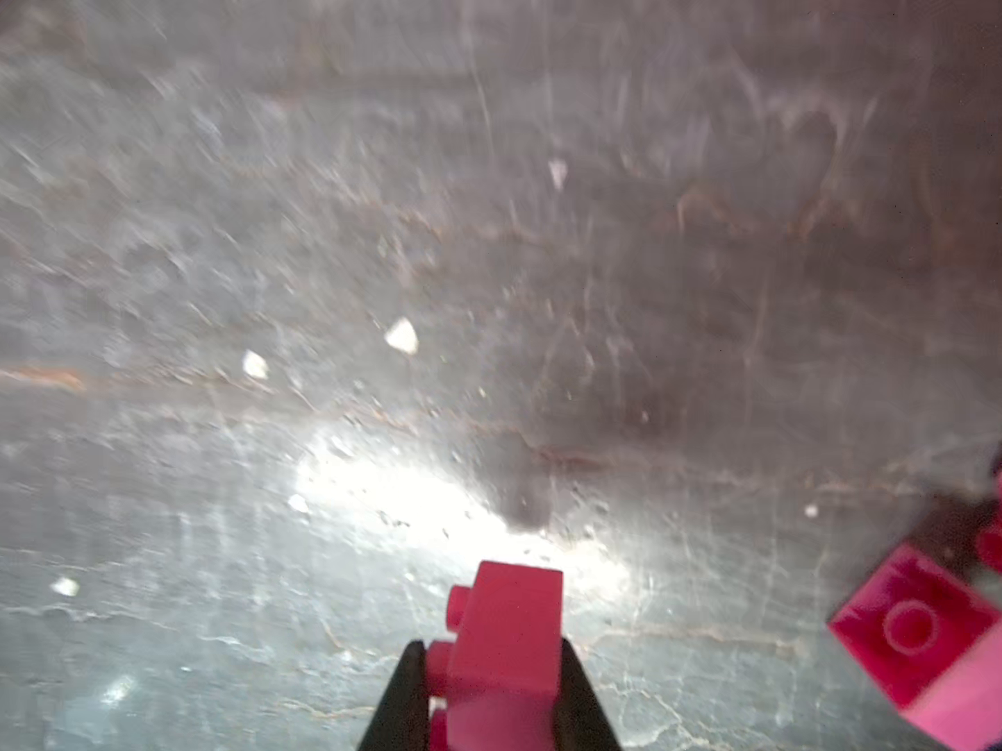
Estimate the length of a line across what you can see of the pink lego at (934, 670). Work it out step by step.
Physical span ≈ 3.1 cm
Opposite edges: (903, 716), (983, 599)
Span in the image = √((983 - 903)² + (716 - 599)²) = 142 px
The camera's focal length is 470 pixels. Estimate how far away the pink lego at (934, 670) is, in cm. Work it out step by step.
Distance = focal length · physical span / span in the image = 470 · 3.1 / 142 = 10.3 cm
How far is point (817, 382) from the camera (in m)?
0.125
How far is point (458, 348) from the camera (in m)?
0.136
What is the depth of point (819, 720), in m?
0.146
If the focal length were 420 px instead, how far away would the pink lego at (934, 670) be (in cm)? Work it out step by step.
Distance = focal length · physical span / span in the image = 420 · 3.1 / 142 = 9.2 cm
